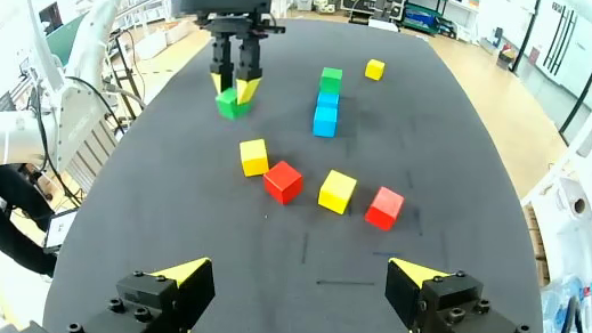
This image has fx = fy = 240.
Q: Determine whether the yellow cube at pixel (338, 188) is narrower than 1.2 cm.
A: no
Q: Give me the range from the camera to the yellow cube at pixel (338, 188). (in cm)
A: 24.7 cm
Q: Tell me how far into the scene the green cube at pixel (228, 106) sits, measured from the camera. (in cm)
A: 29.2 cm
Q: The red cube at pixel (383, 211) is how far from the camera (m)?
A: 0.233 m
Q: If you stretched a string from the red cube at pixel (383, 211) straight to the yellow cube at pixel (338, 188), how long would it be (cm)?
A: 5.3 cm
